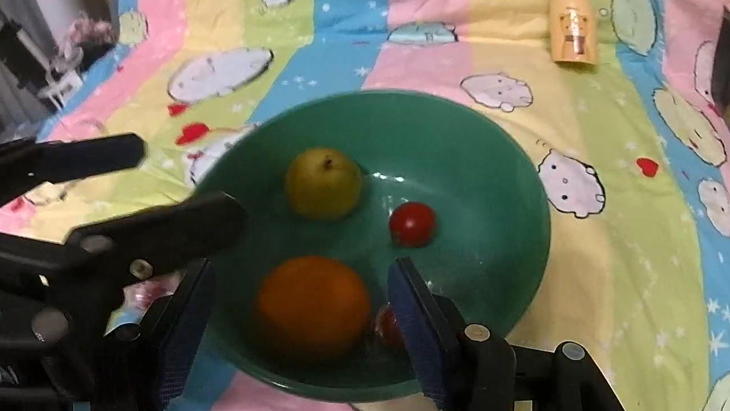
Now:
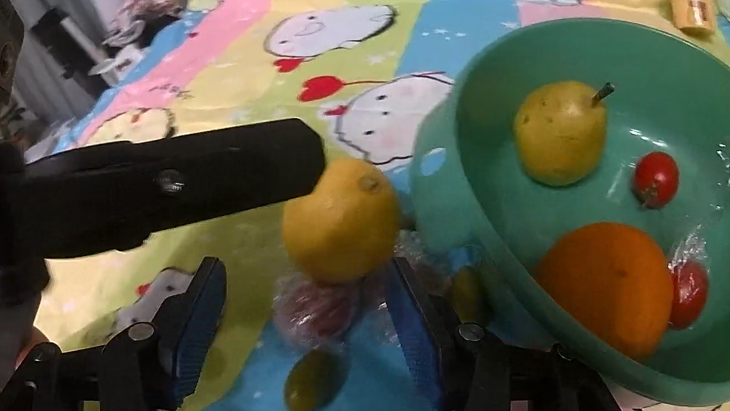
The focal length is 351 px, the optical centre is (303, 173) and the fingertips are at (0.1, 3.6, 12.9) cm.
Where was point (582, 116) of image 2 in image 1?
[316, 178]
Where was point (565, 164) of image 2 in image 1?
[309, 211]
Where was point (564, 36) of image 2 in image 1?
[339, 107]
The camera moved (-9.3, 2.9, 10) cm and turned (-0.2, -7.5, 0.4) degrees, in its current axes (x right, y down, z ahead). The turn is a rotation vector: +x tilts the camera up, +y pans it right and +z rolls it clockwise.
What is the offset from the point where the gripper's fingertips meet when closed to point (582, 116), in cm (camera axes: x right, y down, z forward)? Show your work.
Same point in image 1: (316, 178)
Lens distortion: too large to triangulate
Estimated depth ≈ 12.4 cm
Right of the camera ≈ 13.1 cm
Down from the camera ≈ -2.6 cm
Offset = (right, down, depth) - fingertips = (13.1, -2.6, 12.4) - (0.1, 3.6, 12.9) = (13.0, -6.2, -0.5) cm
Would the fingertips close on that exact spot? no
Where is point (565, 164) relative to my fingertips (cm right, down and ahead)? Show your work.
Same point in image 1: (309, 211)
Lens distortion: too large to triangulate
Estimated depth ≈ 13.9 cm
Right of the camera ≈ 13.1 cm
Down from the camera ≈ -0.5 cm
Offset = (right, down, depth) - fingertips = (13.1, -0.5, 13.9) - (0.1, 3.6, 12.9) = (13.0, -4.1, 1.0) cm
Would the fingertips close on that exact spot? no
